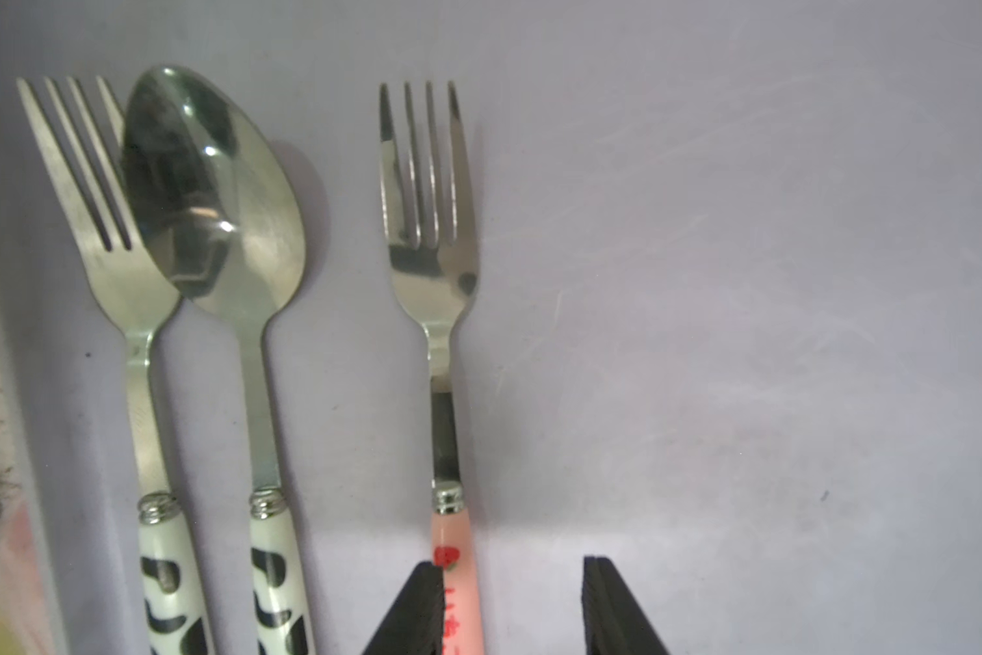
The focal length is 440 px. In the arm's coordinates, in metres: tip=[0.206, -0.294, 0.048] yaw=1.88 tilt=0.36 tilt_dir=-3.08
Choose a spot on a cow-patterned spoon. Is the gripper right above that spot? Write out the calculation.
Cow-patterned spoon: pixel (214, 198)
Spot straight below the gripper: (504, 505)
Offset right in the image ≈ -0.068 m
Offset up in the image ≈ 0.079 m
Image right, in the arm's axes = (cos(yaw), sin(yaw)) = (cos(1.88), sin(1.88)) = (-0.304, 0.953)
Image up, in the arm's axes = (-sin(yaw), cos(yaw)) = (-0.953, -0.304)
Move = offset right * image right + offset up * image up = -0.068 * (-0.304, 0.953) + 0.079 * (-0.953, -0.304) = (-0.055, -0.089) m
Goal = tip + move = (0.206, -0.294) + (-0.055, -0.089) = (0.151, -0.383) m
Distance to move = sqrt((-0.055)^2 + (-0.089)^2) = 0.105 m
Lined up (within 0.02 m)? 0.105 >= 0.02, so no
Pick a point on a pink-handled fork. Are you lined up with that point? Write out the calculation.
Pink-handled fork: pixel (435, 253)
Spot straight below the gripper: (504, 505)
Offset right in the image ≈ -0.018 m
Offset up in the image ≈ 0.068 m
Image right, in the arm's axes = (cos(yaw), sin(yaw)) = (cos(1.88), sin(1.88)) = (-0.304, 0.953)
Image up, in the arm's axes = (-sin(yaw), cos(yaw)) = (-0.953, -0.304)
Move = offset right * image right + offset up * image up = -0.018 * (-0.304, 0.953) + 0.068 * (-0.953, -0.304) = (-0.059, -0.038) m
Goal = tip + move = (0.206, -0.294) + (-0.059, -0.038) = (0.147, -0.332) m
Distance to move = sqrt((-0.059)^2 + (-0.038)^2) = 0.070 m
Lined up (within 0.02 m)? 0.070 >= 0.02, so no
